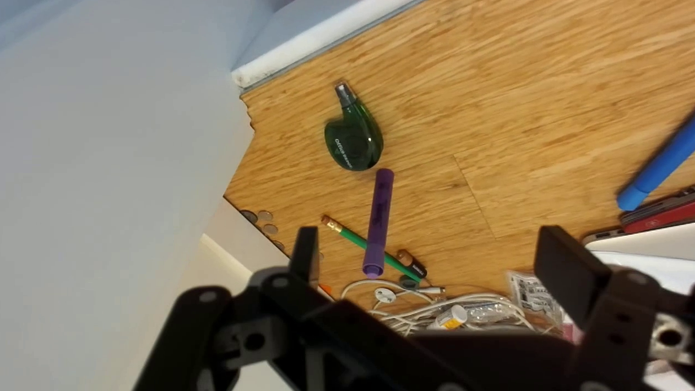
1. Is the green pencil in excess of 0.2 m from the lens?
Yes.
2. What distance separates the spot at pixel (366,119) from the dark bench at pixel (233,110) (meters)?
I don't see any dark bench in this image.
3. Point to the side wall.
(134,134)
